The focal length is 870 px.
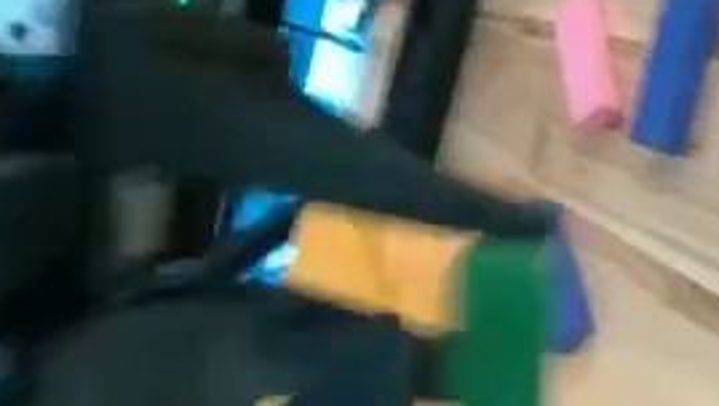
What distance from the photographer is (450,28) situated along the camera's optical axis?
21.67 inches

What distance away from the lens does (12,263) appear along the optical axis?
16.9 centimetres

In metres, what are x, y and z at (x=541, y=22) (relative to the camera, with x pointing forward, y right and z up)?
(0.477, 0.102, 0.101)

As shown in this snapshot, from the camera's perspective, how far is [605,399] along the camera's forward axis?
0.38 m

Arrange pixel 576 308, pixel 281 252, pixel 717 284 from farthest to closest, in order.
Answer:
pixel 281 252, pixel 576 308, pixel 717 284

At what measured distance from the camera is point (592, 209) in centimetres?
40.8

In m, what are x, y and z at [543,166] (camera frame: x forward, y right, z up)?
(0.453, 0.098, 0.019)

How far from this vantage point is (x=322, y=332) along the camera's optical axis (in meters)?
0.17

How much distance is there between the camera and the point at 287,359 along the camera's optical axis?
0.16 metres

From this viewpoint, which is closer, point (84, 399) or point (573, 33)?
point (84, 399)

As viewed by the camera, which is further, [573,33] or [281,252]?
[281,252]

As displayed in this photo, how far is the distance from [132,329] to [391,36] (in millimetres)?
531

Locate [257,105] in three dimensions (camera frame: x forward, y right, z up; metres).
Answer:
(0.156, -0.016, 0.017)

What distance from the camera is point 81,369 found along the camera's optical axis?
169 mm

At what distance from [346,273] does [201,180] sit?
0.41m

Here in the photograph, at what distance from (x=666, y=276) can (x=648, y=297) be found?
1.5 cm

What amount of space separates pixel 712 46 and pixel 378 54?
0.39m

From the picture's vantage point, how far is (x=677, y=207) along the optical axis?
34.8 centimetres

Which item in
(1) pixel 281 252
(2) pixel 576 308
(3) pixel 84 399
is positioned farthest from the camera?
(1) pixel 281 252

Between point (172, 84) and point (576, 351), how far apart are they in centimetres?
29.6

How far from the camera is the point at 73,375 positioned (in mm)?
169
